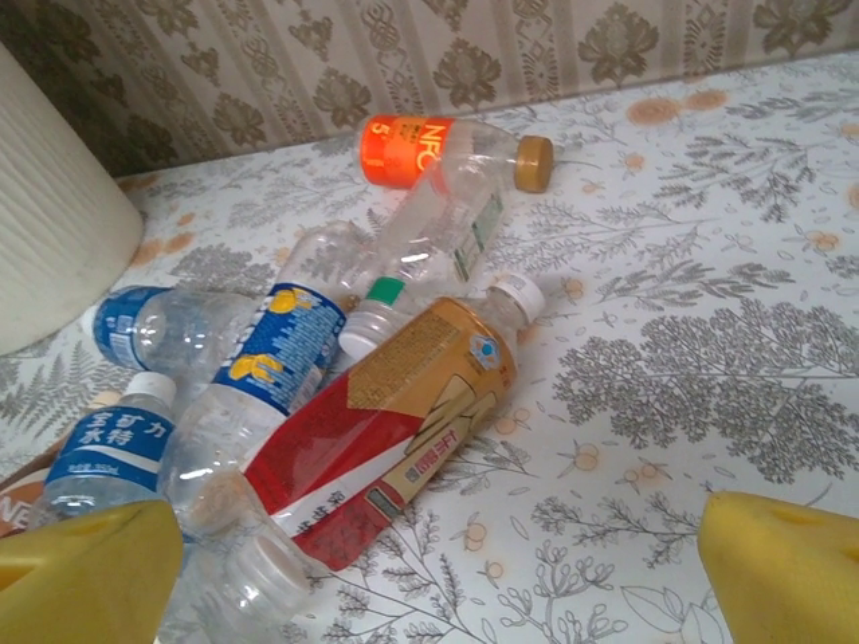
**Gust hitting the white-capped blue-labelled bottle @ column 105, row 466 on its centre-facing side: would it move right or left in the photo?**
left

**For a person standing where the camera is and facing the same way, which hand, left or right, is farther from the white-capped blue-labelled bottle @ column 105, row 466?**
right

